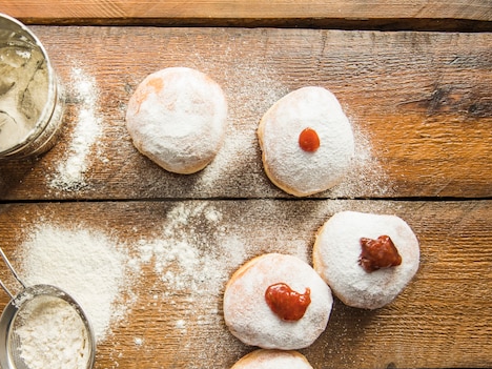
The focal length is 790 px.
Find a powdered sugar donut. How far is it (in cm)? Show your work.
Position in the image: (306, 142)
Opposite edges: (303, 196), (309, 86)
Span in the image = sqrt((309 - 303)^2 + (196 - 86)^2) = 110 px
Physical span ≈ 8.0 cm
Distance = focal length * physical span / span in the image = 790 * 8.0 / 110 = 57.5 cm
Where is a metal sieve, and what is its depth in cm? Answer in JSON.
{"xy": [14, 319], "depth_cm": 58.5}
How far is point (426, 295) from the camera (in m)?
0.615
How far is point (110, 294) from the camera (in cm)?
60.9
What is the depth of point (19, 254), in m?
0.610
